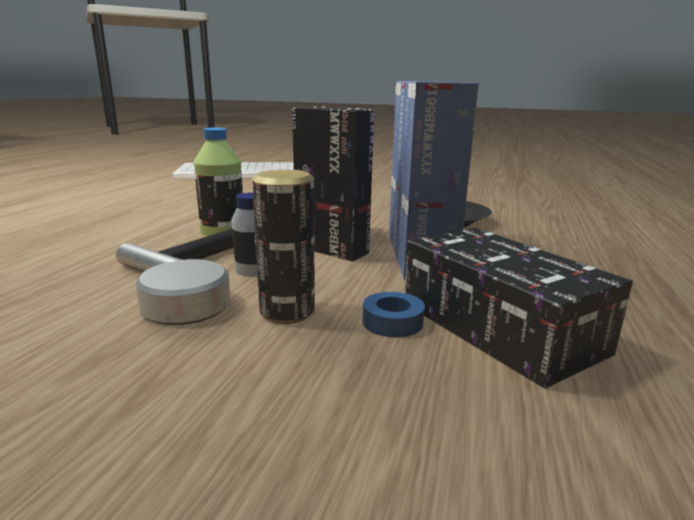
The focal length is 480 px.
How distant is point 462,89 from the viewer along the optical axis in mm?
471

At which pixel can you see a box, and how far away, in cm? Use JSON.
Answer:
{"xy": [519, 302], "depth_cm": 35.6}

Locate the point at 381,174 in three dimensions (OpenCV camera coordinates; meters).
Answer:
(0.083, -0.208, 1.160)

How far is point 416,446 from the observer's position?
0.961 ft

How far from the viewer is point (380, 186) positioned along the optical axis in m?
1.024

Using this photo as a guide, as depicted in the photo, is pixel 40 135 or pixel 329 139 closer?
pixel 329 139

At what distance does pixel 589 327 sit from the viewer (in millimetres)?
356

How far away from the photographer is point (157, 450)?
28.7 cm

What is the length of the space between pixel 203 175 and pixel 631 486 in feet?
1.886

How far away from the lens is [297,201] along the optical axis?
0.398 meters

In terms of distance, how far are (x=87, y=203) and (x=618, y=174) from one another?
47.74 inches

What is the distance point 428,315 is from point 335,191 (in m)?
0.207

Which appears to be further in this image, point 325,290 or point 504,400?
point 325,290

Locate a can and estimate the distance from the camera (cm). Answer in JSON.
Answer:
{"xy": [183, 291], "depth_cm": 42.2}

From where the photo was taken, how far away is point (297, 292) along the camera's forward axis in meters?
0.426

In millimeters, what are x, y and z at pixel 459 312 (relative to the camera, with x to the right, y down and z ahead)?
(97, 45, 413)

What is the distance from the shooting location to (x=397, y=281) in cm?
53.7

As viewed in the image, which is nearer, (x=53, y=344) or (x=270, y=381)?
(x=270, y=381)

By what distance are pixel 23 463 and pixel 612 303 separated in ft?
1.337
